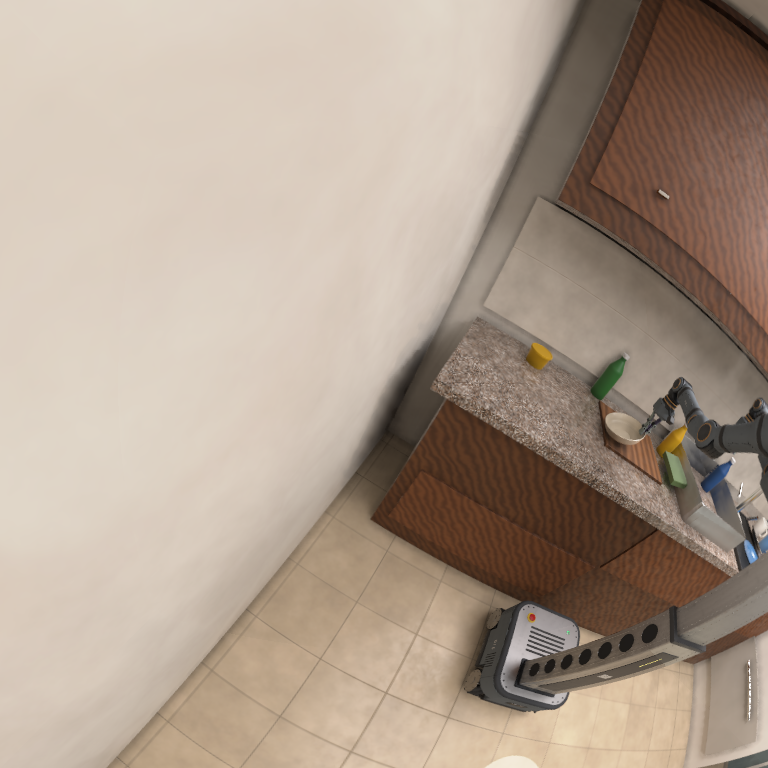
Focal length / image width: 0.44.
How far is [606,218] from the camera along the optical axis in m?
0.797

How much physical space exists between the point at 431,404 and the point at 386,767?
1.769m

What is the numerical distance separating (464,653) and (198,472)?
1.463m

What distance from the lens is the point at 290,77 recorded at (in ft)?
0.519

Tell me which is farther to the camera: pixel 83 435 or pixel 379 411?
pixel 379 411

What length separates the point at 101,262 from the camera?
0.432 feet

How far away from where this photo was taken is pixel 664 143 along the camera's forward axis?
574 millimetres

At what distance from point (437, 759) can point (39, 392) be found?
5.376 ft

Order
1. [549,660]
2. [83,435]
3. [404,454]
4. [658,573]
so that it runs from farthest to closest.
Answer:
[404,454]
[658,573]
[549,660]
[83,435]

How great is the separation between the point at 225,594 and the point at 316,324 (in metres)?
0.747

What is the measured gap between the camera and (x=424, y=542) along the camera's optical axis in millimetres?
1460

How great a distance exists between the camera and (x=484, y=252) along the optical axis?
1.327 metres

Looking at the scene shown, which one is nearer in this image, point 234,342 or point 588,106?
point 234,342

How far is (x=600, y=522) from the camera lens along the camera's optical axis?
0.986m

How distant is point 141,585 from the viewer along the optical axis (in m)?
0.308

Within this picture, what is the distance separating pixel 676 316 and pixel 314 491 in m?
1.576

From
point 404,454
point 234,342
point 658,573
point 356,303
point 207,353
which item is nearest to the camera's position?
point 207,353

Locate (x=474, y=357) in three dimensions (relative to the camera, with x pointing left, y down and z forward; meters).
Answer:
(-0.321, -0.094, 1.170)

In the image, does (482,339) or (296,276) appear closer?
(296,276)

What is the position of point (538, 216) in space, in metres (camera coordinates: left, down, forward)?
(-0.614, -0.666, 1.136)

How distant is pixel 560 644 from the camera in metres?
1.016

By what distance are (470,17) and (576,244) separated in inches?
43.16

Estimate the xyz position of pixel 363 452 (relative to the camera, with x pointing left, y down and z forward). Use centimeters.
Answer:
(9.9, 32.9, 160.2)
